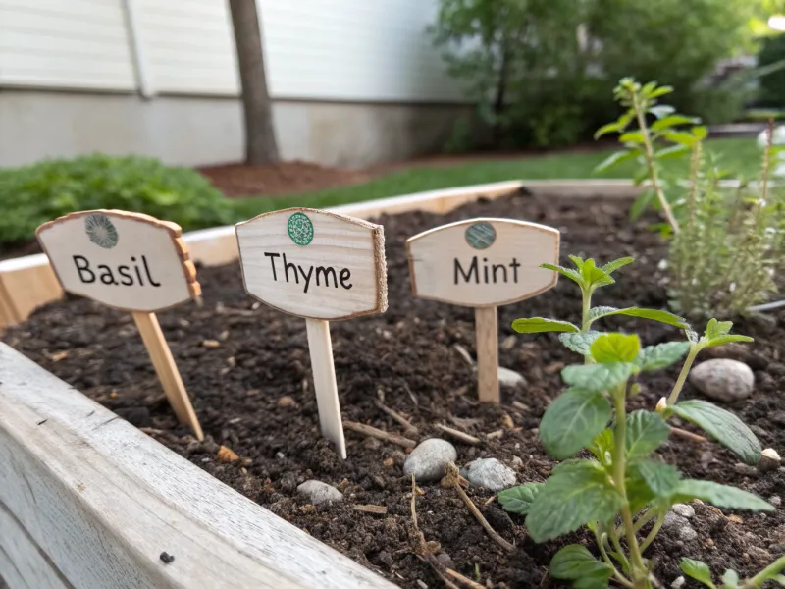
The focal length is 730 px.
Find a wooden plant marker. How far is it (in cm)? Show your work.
Pixel: (317, 283)
Edge pixels: (299, 208), (344, 457)
Size in the image = √((344 - 299)² + (457 - 208)²) = 253 px
Real size ≈ 12.4 cm
Distance from the camera = focal length × real size / size in the image = 730 × 12.4 / 253 = 35.8 cm
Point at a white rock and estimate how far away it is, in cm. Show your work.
Pixel: (723, 379)
Edge pixels: (690, 374), (754, 384)
Size in the image = √((754 - 690)² + (384 - 374)²) = 65 px
Real size ≈ 3.9 cm
Distance from the camera = focal length × real size / size in the image = 730 × 3.9 / 65 = 43.8 cm
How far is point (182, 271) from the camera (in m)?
0.377
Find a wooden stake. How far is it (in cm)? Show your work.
Pixel: (326, 383)
Edge pixels: (315, 319), (341, 457)
Size in the image = √((341 - 315)² + (457 - 319)²) = 140 px
Real size ≈ 7.4 cm
Distance from the camera = focal length × real size / size in the image = 730 × 7.4 / 140 = 38.6 cm
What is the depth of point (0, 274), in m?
0.569
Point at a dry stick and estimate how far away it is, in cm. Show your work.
Pixel: (473, 508)
Edge pixels: (445, 467), (507, 551)
Size in the image = √((507 - 445)² + (551 - 467)²) = 104 px
Real size ≈ 5.1 cm
Distance from the camera = focal length × real size / size in the image = 730 × 5.1 / 104 = 35.8 cm
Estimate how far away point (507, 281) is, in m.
0.400
